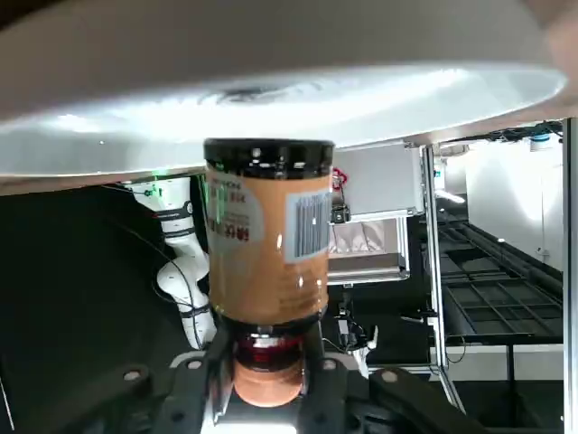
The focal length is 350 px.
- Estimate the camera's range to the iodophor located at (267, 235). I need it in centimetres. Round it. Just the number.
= 11
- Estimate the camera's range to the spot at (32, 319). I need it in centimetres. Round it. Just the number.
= 86
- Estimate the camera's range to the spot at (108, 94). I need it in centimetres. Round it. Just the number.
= 7
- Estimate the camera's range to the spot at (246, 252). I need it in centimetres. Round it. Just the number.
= 11
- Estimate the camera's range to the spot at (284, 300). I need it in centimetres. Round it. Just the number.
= 11
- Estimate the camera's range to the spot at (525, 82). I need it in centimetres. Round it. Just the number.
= 10
